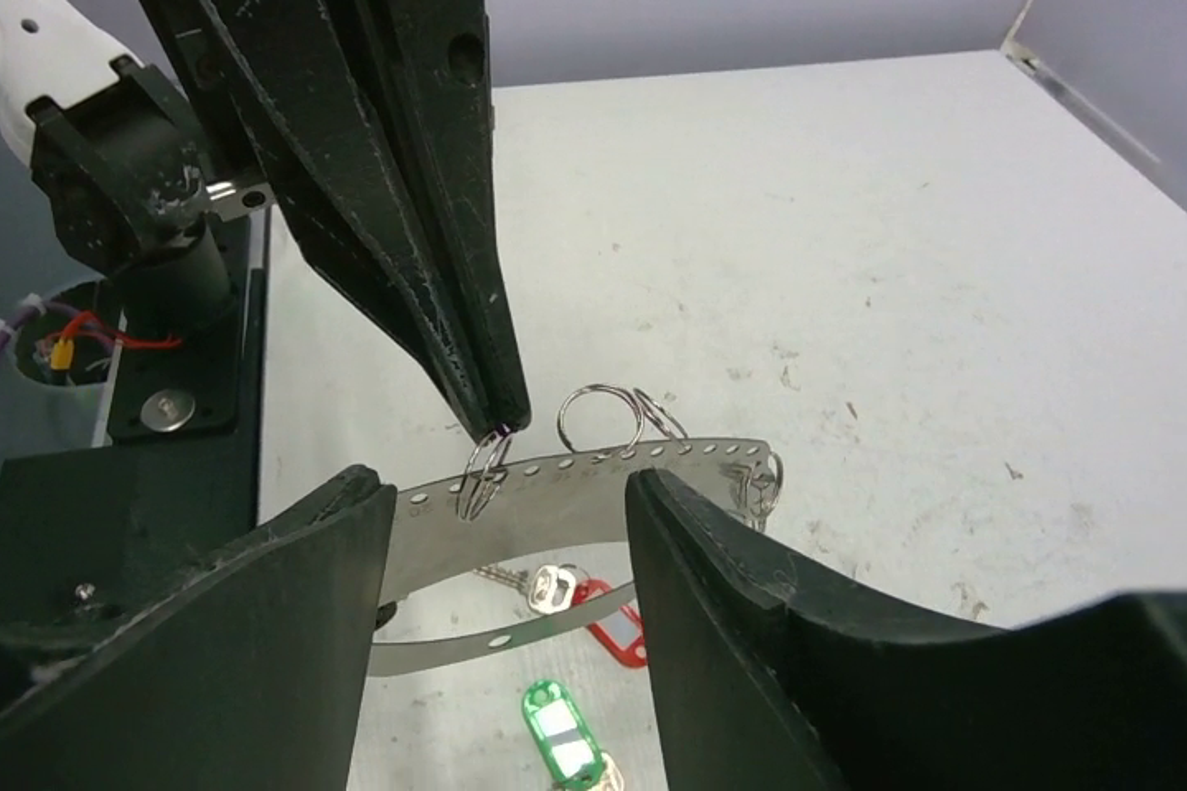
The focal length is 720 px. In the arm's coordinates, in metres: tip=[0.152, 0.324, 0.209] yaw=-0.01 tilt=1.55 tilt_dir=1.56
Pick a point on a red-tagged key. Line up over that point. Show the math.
Red-tagged key: at (615, 630)
Going straight down, the gripper lands at: (503, 736)
Offset right in the image ≈ 0.054 m
Offset up in the image ≈ 0.049 m
Image right, in the arm's axes = (cos(yaw), sin(yaw)) = (cos(-0.01), sin(-0.01)) = (1.000, -0.010)
Image up, in the arm's axes = (-sin(yaw), cos(yaw)) = (0.010, 1.000)
Move = offset right × image right + offset up × image up = 0.054 × (1.000, -0.010) + 0.049 × (0.010, 1.000) = (0.054, 0.048) m
New position = tip + move = (0.152, 0.324) + (0.054, 0.048) = (0.206, 0.372) m
Distance to move = √(0.054² + 0.048²) = 0.072 m
Lined up to begin with (within 0.02 m)? 0.072 ≥ 0.02, so no
